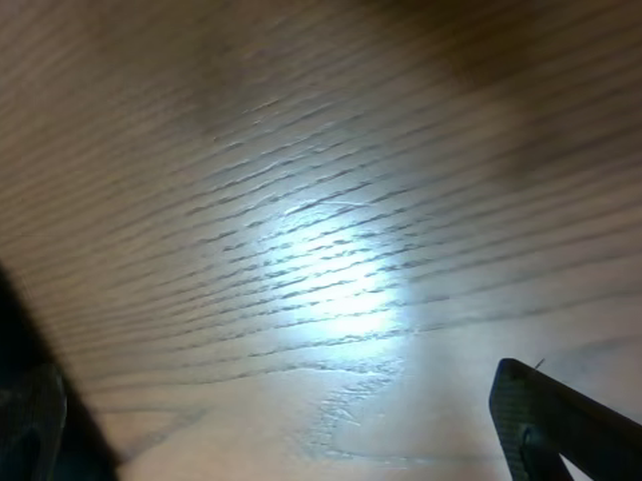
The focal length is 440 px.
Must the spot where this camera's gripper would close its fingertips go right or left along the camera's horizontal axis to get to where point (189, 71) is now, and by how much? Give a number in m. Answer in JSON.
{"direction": "left", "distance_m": 0.029}

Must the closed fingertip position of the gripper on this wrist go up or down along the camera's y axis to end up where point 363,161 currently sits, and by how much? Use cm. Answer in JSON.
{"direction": "up", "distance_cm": 5.9}

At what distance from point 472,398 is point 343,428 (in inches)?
2.15

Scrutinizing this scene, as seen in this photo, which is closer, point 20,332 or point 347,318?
point 347,318

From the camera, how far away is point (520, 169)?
13.1 cm

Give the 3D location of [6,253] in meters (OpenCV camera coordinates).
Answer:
(-0.131, 0.005, 0.166)

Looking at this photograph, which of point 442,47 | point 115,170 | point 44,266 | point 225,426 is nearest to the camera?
point 442,47

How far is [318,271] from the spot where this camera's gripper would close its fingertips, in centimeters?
6.5

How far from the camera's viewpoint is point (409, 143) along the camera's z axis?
0.131 metres

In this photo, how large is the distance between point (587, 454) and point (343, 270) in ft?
0.296

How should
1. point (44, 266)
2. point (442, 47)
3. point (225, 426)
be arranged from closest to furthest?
point (442, 47) → point (44, 266) → point (225, 426)

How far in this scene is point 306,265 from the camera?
0.503 feet

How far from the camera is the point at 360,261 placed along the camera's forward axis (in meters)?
0.150

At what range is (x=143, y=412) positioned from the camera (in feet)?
0.658

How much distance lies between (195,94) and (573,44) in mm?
103

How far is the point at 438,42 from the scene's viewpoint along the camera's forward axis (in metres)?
0.118

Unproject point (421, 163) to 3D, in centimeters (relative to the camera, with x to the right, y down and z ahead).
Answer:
(3.0, -2.3, 13.3)

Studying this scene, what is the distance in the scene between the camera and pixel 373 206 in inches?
5.54

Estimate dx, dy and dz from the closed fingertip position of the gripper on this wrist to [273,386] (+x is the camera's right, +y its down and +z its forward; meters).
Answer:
(-0.010, 0.027, 0.088)

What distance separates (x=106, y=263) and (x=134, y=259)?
0.013 meters

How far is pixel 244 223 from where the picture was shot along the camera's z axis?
148 mm

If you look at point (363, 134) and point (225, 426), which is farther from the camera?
point (225, 426)

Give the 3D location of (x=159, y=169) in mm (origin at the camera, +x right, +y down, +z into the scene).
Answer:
(-55, -24, 142)

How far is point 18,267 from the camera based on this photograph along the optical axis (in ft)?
0.556

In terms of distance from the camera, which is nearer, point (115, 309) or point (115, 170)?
point (115, 170)

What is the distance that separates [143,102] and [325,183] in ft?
0.208

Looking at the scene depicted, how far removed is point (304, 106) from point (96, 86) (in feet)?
0.221
